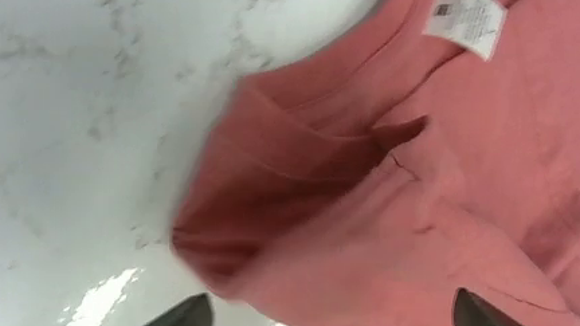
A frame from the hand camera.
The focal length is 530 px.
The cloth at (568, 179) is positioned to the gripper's right.
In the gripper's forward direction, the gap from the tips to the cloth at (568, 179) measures 153 mm.
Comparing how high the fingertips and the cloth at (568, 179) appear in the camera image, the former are lower.
